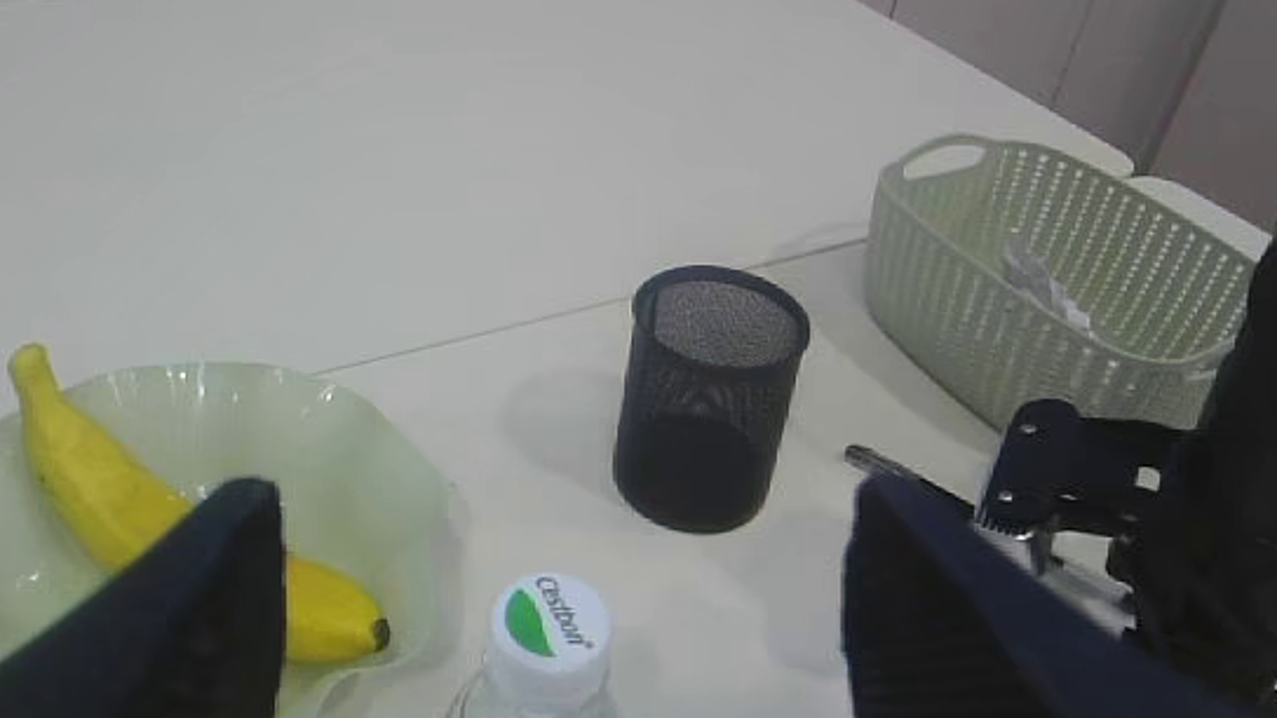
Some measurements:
From the camera's view, is the claim 'the yellow banana is not left of the bottle cap near (550, 622)' mistaken?
Yes

If the yellow banana were stacked directly on top of the bottle cap near (550, 622), which way would the yellow banana have to shift sideways in the image: right or left?
Right

A robot reported the bottle cap near (550, 622) as the more distant object compared with the yellow banana. Was that report accurate?
No

A card covers exactly one half of the image, left or right. Which half must it be if the basket near (1160, 287) is showing?
Left

Would the bottle cap near (550, 622) need a longer hook than the yellow banana to pull it in to the camera?
No

